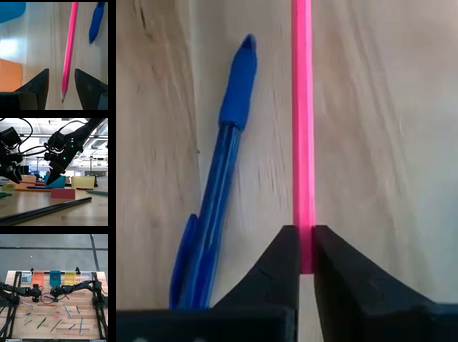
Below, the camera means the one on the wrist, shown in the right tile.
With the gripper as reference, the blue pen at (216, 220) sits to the left.
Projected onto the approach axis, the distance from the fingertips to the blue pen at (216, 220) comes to 1.5 cm.
